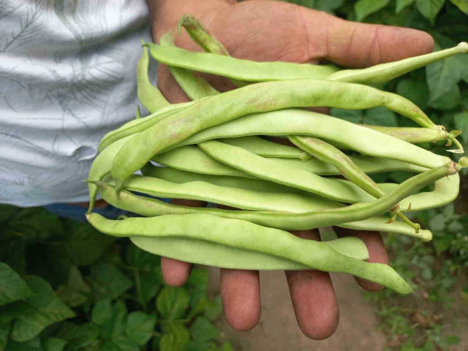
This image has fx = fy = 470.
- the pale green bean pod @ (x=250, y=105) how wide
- 1.2 cm
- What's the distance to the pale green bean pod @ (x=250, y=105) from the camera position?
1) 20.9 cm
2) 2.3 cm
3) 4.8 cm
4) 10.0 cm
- 1) 20.9 cm
